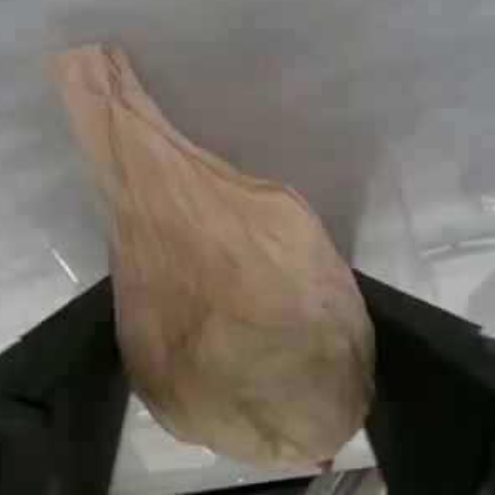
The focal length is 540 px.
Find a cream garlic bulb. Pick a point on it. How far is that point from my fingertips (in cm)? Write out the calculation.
Where the fingertips would meet: pixel (229, 295), depth ≈ 11.0 cm
Cream garlic bulb: pixel (225, 319), depth ≈ 7.3 cm
Ahead = object depth - fingertip depth = 7.3 - 11.0 = -3.7 cm
Right of the fingertips ≈ -0.4 cm
Down from the fingertips ≈ -0.3 cm
Straight-line distance = √(ahead² + right² + down²) = √((-3.7)² + (-0.4)² + (-0.3)²) = 3.7 cm
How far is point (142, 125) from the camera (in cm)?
8.1
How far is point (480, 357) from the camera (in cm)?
6.6
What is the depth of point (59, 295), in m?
0.133
